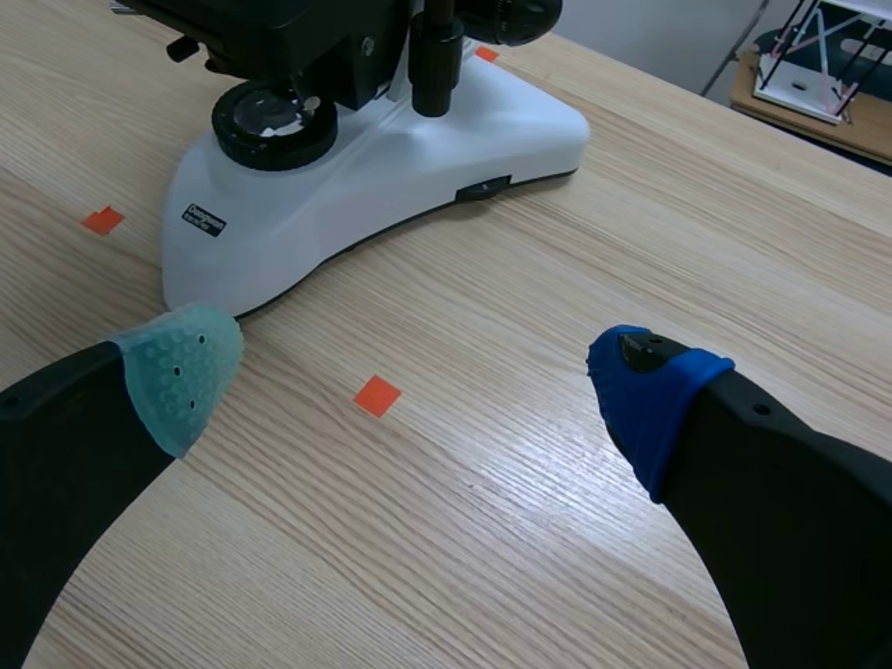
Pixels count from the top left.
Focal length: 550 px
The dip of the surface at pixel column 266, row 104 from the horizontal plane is 11°.
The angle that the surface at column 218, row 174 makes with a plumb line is 59°.
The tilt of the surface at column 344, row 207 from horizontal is 86°.
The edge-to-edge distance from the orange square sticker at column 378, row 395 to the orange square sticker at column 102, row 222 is 0.196 m.
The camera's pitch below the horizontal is 59°.
